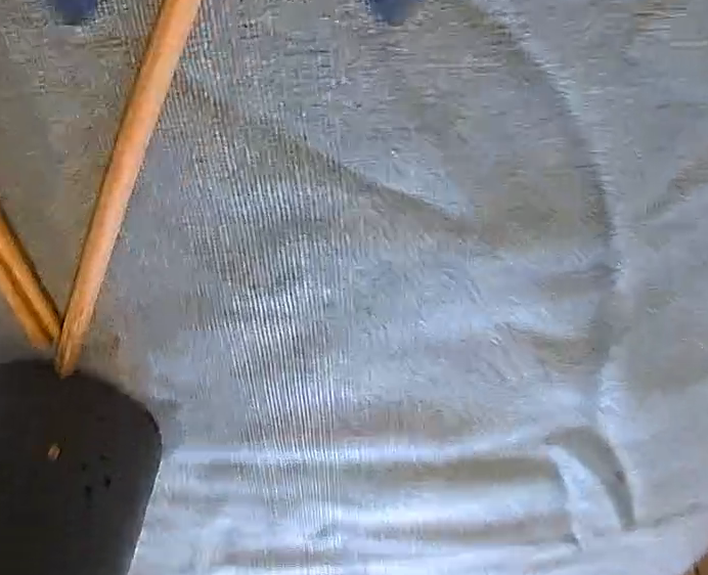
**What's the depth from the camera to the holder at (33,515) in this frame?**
Roughly 0.156m

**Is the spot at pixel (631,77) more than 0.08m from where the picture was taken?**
Yes

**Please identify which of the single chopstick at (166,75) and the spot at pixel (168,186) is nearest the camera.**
The single chopstick at (166,75)

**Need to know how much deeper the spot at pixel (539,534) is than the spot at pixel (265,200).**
Roughly 0.129m

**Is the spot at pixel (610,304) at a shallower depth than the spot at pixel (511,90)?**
No

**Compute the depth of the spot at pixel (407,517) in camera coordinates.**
Roughly 0.264m

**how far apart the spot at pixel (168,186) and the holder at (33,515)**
Roughly 0.103m

